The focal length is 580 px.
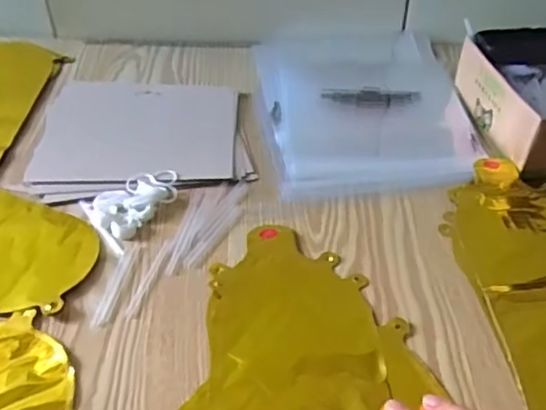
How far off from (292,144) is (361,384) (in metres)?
0.289

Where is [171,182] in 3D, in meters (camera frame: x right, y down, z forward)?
(-0.096, -0.021, 0.550)

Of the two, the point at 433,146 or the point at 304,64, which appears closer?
the point at 433,146

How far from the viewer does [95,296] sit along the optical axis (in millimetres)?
455

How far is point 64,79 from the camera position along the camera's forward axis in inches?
28.03

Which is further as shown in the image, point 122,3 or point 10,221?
point 122,3

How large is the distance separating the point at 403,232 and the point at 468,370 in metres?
0.145

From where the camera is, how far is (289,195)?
21.53 inches

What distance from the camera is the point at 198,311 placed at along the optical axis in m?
0.442

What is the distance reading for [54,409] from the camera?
38.0cm

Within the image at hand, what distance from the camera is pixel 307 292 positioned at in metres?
0.455

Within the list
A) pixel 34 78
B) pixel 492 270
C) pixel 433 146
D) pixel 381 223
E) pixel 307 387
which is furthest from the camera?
pixel 34 78

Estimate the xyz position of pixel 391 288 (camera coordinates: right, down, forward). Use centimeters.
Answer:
(9.6, 6.7, 46.1)

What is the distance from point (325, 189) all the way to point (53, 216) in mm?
251

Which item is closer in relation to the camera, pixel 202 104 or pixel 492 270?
pixel 492 270

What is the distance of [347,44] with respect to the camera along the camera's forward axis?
79.5 centimetres

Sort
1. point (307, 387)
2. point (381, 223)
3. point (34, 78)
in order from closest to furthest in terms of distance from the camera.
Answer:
point (307, 387) < point (381, 223) < point (34, 78)

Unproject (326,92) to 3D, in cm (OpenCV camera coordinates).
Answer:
(6.4, -13.3, 68.0)

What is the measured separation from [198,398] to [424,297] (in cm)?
19.0

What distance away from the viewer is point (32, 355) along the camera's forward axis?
409mm

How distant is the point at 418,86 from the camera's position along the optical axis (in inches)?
27.70

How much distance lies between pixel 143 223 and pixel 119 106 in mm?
203

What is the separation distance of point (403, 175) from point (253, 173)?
0.150 meters
